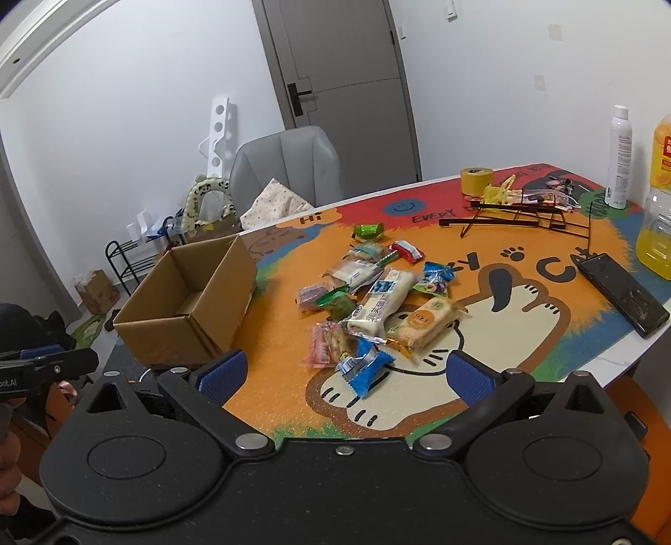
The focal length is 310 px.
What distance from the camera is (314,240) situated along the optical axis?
0.64m

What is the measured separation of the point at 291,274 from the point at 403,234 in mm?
221

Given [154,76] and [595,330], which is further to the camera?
[154,76]

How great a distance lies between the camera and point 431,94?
1.56 meters

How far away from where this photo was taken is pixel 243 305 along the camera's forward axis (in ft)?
1.48

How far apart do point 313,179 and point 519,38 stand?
99.0 cm

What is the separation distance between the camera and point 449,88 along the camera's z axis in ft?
4.34

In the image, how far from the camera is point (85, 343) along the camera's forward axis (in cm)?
183.1

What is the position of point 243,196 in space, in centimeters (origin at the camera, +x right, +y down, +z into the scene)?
(-41.7, -33.2, 122.2)

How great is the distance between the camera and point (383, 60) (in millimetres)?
1759

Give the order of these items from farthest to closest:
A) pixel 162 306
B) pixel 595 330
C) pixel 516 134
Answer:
pixel 516 134 > pixel 162 306 > pixel 595 330

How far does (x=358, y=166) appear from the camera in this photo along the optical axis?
7.080ft

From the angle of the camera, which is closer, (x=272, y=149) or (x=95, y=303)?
(x=272, y=149)

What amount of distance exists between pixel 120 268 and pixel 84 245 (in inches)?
17.19

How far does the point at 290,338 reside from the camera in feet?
1.37

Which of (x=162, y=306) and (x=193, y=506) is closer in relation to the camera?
(x=193, y=506)

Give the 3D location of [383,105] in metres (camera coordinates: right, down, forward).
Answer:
(0.274, -1.195, 1.936)

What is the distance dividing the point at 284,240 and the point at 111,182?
2106mm

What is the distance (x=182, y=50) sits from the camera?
148.0 centimetres

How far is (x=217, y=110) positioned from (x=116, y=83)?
886 millimetres

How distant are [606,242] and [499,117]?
0.85 meters

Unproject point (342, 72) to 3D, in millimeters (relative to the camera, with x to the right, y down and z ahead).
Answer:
(-13, -1368, 1776)

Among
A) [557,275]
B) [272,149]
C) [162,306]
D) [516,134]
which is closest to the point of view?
[557,275]
